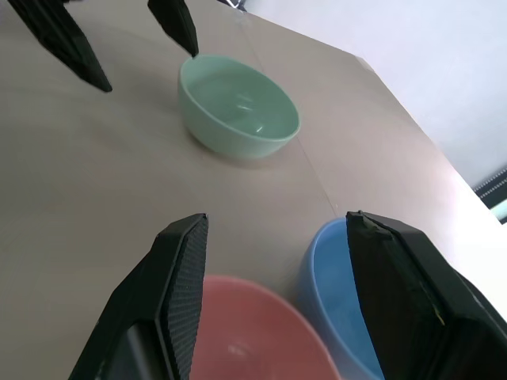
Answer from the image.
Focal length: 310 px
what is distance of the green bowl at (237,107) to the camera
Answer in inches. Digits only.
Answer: 14.4
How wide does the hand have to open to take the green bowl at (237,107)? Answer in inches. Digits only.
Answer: 4.5
